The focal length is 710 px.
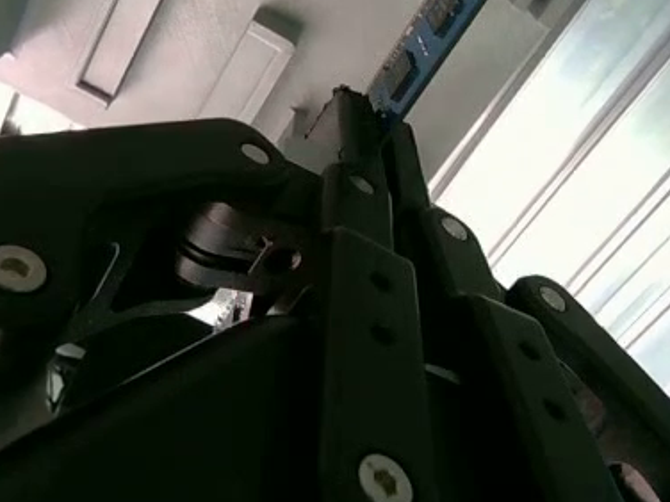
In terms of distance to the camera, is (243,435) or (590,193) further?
(590,193)

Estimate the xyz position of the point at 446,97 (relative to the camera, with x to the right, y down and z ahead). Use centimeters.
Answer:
(4.1, -5.7, 25.6)

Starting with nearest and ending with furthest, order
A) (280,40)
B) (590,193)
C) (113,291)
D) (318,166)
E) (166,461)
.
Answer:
(166,461)
(113,291)
(318,166)
(280,40)
(590,193)

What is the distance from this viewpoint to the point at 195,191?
10.3cm

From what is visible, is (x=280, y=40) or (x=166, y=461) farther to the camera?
(x=280, y=40)

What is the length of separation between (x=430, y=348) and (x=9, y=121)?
8.93 inches

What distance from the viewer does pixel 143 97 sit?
0.838 ft

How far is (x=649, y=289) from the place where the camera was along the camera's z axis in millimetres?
309

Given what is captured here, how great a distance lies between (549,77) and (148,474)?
23.0 cm

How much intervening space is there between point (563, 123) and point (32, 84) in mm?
200

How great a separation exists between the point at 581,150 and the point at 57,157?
0.743 ft

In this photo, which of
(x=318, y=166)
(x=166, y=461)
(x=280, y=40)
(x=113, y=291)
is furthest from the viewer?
(x=280, y=40)

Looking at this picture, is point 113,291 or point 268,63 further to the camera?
point 268,63

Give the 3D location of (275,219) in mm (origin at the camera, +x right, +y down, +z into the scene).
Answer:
(-10, -5, 113)

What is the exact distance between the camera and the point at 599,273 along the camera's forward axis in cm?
30.5

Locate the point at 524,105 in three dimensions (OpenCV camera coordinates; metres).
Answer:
(0.071, -0.055, 0.264)

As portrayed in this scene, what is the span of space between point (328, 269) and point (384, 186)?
39 millimetres

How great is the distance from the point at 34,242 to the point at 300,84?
18.5cm

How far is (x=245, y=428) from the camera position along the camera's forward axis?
2.94 inches

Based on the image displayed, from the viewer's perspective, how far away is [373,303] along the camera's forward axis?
9.2cm

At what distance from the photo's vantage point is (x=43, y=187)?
86mm

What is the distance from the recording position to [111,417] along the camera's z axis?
69 millimetres

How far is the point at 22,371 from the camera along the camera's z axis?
0.242 feet
